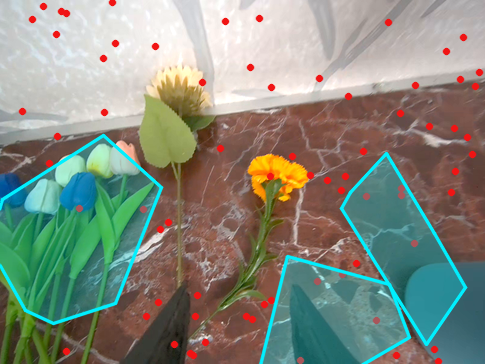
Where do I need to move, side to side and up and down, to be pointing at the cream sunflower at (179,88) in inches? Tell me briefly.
Correction is 3.3 in left and 2.7 in up.

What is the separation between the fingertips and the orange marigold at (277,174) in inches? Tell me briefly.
Something like 6.4 in.

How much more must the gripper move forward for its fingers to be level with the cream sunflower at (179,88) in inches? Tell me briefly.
10.4 in ahead.

